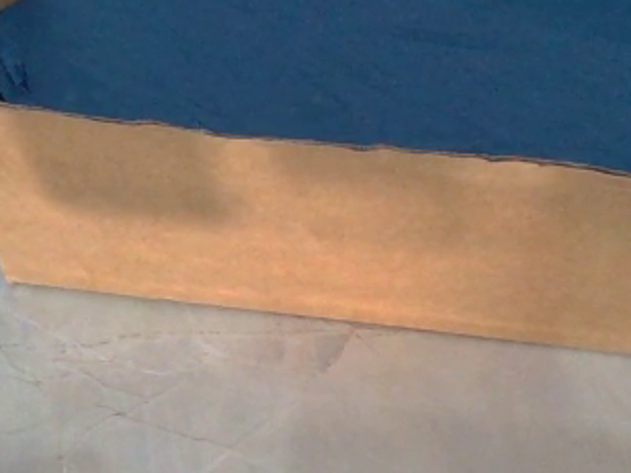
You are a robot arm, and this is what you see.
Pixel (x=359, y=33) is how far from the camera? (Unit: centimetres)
19.6 cm
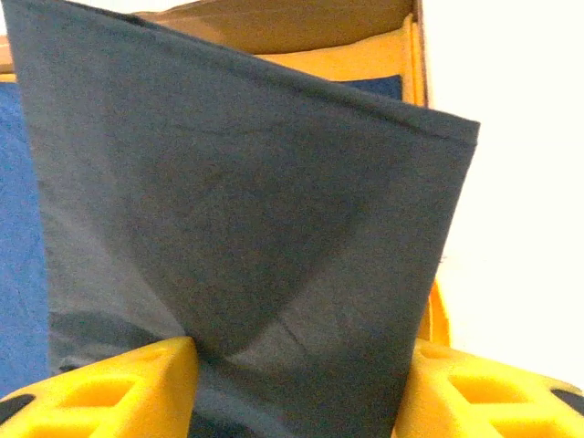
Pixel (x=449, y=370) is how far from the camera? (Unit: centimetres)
7.1 cm
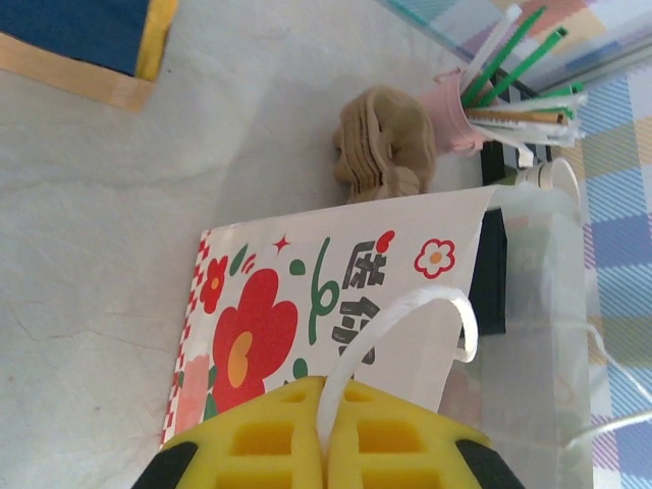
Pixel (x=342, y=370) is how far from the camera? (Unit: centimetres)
7.5 cm
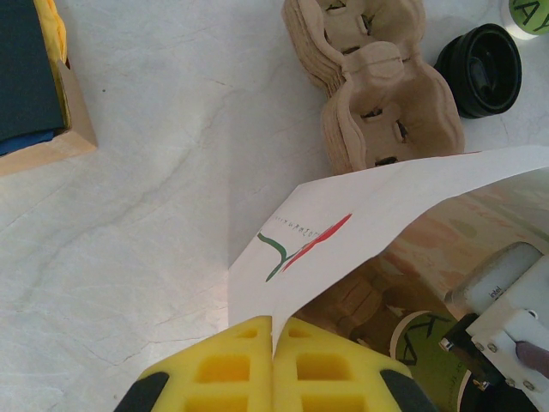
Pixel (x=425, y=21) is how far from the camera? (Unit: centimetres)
28.3 cm
